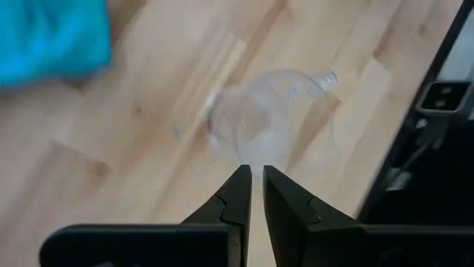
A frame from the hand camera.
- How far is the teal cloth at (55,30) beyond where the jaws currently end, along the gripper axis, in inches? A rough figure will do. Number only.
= 3
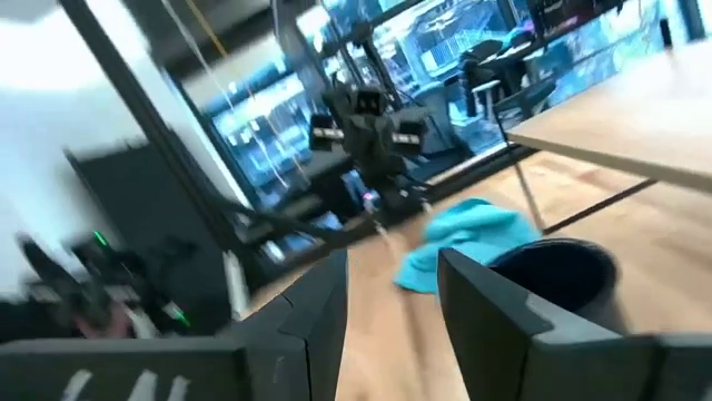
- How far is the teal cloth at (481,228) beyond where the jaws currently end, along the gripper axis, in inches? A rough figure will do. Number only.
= 15
